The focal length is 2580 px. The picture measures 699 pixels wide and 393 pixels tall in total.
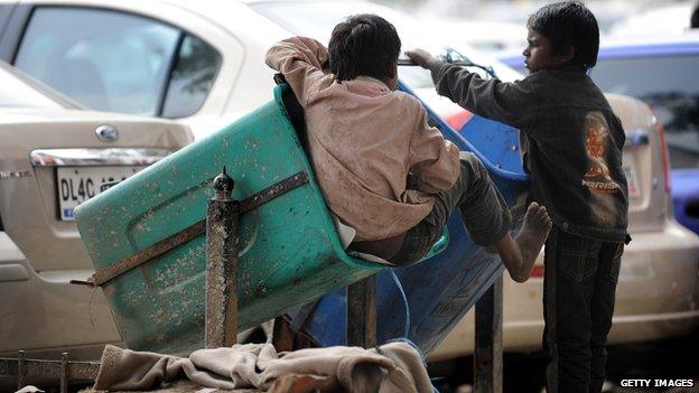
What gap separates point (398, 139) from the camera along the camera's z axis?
25.9ft

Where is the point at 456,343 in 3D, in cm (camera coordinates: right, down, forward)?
(48, 66, 1167)

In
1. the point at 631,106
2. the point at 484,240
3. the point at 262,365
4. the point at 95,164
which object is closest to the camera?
the point at 262,365

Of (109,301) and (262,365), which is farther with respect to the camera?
(109,301)

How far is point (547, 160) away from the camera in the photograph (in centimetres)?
920

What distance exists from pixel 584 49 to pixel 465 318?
8.48ft

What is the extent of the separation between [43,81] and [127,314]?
5.19m

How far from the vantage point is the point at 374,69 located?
8.12 metres

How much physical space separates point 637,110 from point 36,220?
12.5ft

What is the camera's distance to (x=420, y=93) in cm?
1222

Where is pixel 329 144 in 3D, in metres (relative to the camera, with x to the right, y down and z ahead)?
(-0.06, -0.16, 7.94)

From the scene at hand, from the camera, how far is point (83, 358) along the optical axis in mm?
9975

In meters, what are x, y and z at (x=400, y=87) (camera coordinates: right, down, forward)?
(0.18, -0.38, 8.96)

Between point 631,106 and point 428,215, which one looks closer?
point 428,215

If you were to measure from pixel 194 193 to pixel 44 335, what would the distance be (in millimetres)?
1647

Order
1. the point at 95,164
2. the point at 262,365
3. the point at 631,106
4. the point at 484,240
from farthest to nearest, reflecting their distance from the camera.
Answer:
the point at 631,106
the point at 95,164
the point at 484,240
the point at 262,365

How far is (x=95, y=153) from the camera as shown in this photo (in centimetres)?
1023

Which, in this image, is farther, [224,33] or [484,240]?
[224,33]

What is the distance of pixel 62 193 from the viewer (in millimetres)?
10085

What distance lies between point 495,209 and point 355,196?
2.74 ft

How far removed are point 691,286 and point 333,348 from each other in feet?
19.6

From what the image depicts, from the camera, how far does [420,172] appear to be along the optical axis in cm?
806

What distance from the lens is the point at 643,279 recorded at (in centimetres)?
1240
